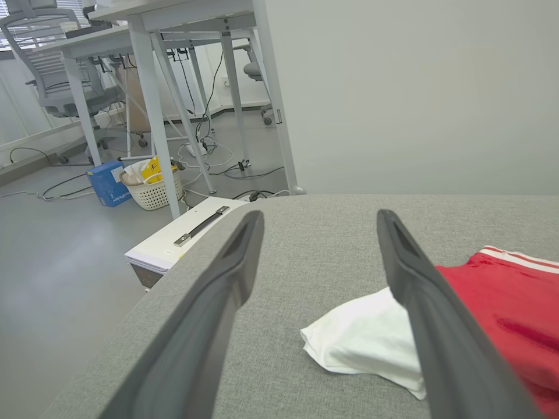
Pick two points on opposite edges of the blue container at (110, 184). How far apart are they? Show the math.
True size ≈ 21.8 cm
Opposite edges: (102, 164), (119, 204)
Apparent size = √((119 − 102)² + (204 − 164)²) = 43 px
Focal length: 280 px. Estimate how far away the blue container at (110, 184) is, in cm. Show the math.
Depth = focal length × true size / apparent size = 280 × 21.8 / 43 = 142.0 cm
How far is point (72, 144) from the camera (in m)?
2.587
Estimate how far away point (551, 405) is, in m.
0.161
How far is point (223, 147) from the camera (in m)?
2.118
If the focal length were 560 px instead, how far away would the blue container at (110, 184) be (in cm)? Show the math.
Depth = focal length × true size / apparent size = 560 × 21.8 / 43 = 283.9 cm
